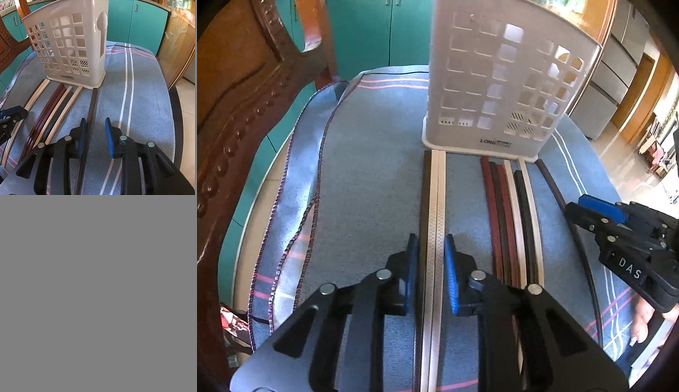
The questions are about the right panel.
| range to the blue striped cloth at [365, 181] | 0.137 m |
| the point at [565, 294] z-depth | 0.102 m |
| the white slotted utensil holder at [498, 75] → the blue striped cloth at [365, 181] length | 0.128 m |
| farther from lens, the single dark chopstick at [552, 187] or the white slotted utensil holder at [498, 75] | The single dark chopstick |
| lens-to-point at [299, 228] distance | 0.104 m |
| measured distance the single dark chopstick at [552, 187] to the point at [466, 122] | 0.111 m |
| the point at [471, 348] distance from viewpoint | 0.084 m |
